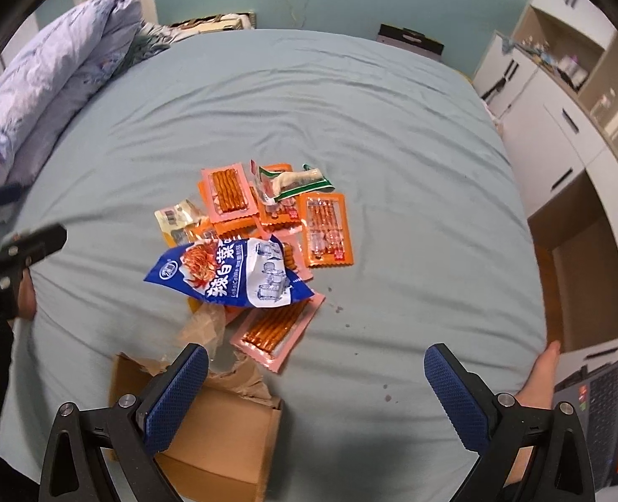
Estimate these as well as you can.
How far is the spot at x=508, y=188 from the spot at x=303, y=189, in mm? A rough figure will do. approximately 475 millimetres
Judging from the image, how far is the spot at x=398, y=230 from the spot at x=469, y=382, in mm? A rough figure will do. approximately 334 millimetres
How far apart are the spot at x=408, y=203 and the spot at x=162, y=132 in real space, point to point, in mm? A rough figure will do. approximately 508 millimetres
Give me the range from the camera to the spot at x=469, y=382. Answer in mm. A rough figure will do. approximately 68 millimetres
